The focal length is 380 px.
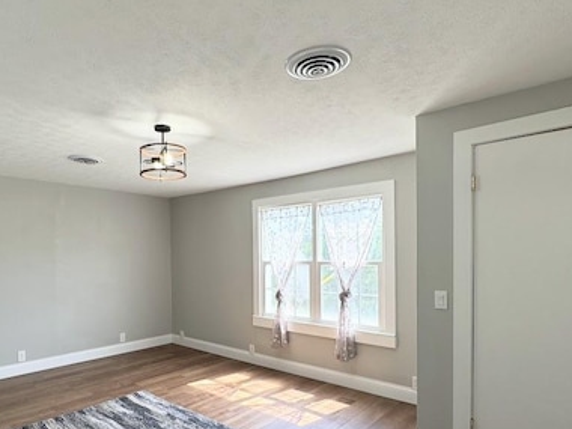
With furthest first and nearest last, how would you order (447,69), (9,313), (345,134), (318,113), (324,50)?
(9,313), (345,134), (318,113), (447,69), (324,50)

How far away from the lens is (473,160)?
2823mm

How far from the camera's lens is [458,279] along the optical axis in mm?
2772

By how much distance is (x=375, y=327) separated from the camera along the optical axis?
4186 millimetres

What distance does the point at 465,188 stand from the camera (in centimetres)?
281

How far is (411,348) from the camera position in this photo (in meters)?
3.92

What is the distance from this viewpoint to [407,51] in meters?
2.14

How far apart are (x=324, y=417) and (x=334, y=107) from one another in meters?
2.61

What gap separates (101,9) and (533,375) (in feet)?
9.94

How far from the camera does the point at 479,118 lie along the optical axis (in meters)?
2.83

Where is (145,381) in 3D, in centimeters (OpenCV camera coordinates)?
(-166, 197, 405)

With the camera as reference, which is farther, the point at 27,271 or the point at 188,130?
the point at 27,271

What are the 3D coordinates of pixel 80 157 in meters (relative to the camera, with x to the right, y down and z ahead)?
(-2.02, -0.56, 3.52)

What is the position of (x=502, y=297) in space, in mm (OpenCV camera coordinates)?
(1317, 552, 2654)

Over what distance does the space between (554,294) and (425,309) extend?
71 cm

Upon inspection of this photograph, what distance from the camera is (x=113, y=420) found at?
9.69ft

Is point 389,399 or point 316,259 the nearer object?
point 389,399

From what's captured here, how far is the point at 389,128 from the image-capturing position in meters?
3.30

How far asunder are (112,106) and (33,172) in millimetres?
2401

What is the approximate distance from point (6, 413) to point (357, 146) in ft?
13.4

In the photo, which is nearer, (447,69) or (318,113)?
(447,69)

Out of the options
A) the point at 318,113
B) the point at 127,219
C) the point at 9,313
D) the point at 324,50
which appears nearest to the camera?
the point at 324,50

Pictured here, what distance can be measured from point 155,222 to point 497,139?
15.4 feet
